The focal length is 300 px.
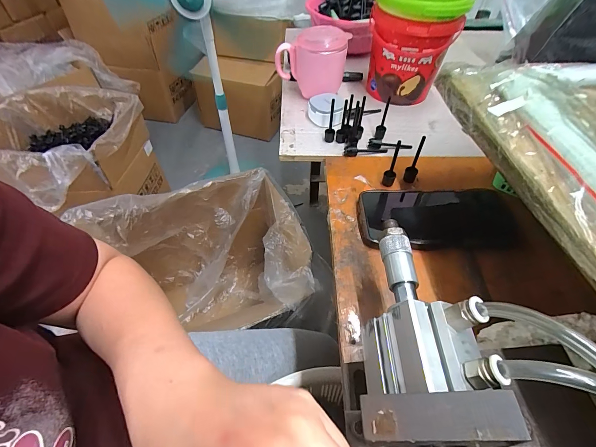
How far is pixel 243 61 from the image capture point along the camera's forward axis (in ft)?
4.931

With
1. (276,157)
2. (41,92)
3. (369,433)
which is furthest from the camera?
(276,157)

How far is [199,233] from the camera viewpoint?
2.858 feet

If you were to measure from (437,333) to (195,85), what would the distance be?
173.8cm

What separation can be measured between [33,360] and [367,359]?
0.203 metres

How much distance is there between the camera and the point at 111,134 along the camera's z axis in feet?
2.987

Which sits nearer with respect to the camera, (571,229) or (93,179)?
(571,229)

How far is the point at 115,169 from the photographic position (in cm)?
107.8

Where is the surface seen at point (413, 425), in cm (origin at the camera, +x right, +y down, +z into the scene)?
(5.4, 9.5, 14.2)

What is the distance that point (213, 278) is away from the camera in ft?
3.024

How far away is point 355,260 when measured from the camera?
1.030ft

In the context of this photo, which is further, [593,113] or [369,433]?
[593,113]

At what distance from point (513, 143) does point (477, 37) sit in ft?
2.257

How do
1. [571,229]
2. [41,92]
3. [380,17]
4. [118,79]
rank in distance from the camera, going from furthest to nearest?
[118,79] > [41,92] > [380,17] > [571,229]

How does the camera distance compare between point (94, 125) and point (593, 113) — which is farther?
point (94, 125)

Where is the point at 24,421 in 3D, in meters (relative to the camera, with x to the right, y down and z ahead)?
(-0.157, 0.114, 0.175)

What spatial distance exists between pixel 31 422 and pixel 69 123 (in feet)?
4.269

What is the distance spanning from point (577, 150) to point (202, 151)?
62.96 inches

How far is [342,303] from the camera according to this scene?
28.5cm

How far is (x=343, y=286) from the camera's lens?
0.973ft

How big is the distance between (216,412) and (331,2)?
0.705 metres

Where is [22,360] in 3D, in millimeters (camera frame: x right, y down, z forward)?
(-156, 78, 172)

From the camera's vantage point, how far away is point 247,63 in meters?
1.499
